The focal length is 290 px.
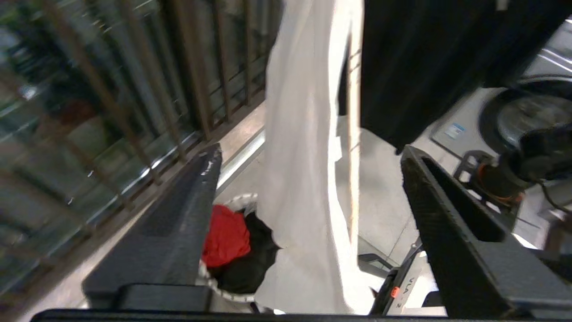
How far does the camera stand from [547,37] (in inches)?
24.87

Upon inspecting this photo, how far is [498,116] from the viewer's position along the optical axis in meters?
1.31

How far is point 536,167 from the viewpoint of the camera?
508mm

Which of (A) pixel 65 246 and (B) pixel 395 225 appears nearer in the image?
(A) pixel 65 246

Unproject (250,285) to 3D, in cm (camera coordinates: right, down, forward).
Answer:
(-11.5, 38.7, 94.3)

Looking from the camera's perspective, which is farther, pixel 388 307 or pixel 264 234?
pixel 264 234

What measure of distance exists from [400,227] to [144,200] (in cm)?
109.7

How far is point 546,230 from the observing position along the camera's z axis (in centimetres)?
142.8

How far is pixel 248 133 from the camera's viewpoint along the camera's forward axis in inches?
49.53

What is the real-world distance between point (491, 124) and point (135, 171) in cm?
151.8

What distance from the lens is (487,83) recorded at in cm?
74.0

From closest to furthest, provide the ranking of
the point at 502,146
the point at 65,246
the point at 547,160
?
the point at 547,160
the point at 65,246
the point at 502,146

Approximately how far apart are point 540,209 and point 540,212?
1.7cm

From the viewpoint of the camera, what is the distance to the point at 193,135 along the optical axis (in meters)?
1.16

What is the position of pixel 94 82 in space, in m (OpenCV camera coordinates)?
(-0.453, -0.194, 0.683)

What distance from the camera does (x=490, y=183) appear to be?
58.6 centimetres

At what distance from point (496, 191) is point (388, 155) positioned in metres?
0.98

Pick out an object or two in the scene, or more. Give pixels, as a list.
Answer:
- small round laundry basket (243, 199)
- shirt (308, 134)
